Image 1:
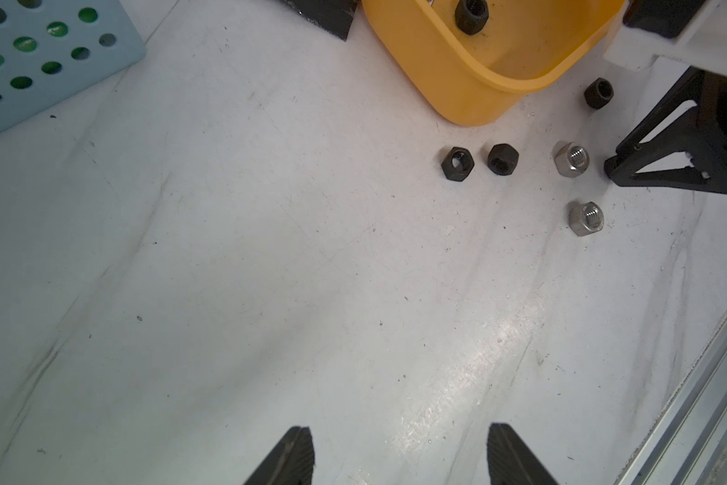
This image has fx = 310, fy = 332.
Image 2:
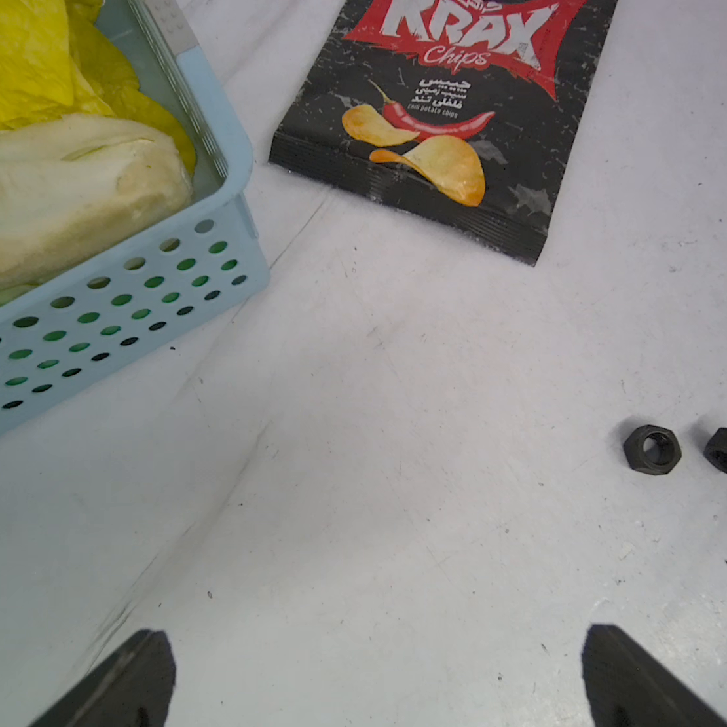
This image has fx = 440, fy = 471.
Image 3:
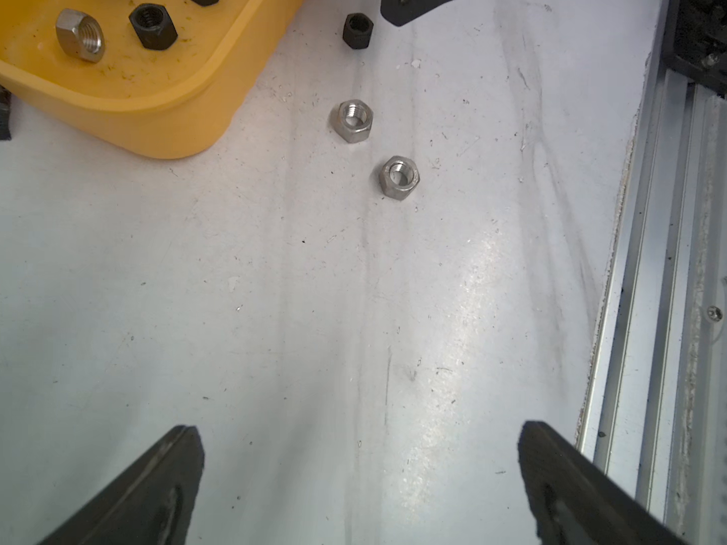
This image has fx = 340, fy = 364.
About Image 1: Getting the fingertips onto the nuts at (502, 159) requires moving 9 cm right, 5 cm up and 18 cm forward.
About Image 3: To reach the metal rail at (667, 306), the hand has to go right.
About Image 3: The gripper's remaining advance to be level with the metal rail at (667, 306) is 13 cm.
